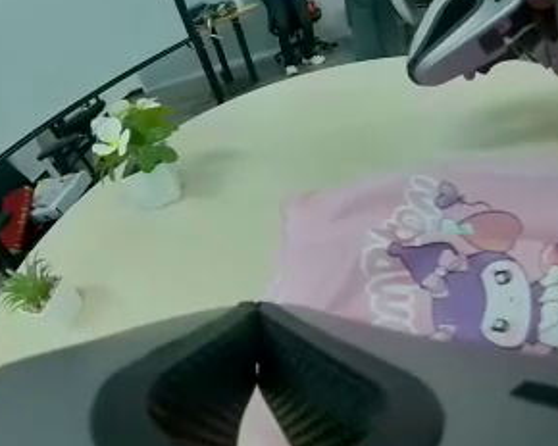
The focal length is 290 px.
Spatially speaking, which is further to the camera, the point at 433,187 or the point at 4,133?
the point at 4,133

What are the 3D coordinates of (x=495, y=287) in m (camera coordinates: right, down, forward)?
(0.150, 0.050, 0.184)

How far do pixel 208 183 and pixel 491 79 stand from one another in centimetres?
44.9

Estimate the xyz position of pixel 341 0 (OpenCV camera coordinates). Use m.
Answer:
(0.769, -2.448, 2.629)

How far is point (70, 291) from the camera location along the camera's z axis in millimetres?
273

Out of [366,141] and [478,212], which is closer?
[478,212]

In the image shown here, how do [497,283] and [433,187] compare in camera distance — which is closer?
[497,283]

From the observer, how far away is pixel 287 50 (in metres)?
2.63

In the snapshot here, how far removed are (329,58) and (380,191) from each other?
2.90m

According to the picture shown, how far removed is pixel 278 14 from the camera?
2.42m

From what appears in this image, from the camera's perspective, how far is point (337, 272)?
239 millimetres

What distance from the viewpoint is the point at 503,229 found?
0.21 meters

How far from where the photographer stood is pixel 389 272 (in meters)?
0.22

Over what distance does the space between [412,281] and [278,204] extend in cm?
15.7

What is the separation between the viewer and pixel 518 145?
258 mm

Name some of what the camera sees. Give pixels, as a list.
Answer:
- cloth (518, 262)

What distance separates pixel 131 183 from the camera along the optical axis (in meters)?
0.34

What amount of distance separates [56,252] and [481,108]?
2.022 ft
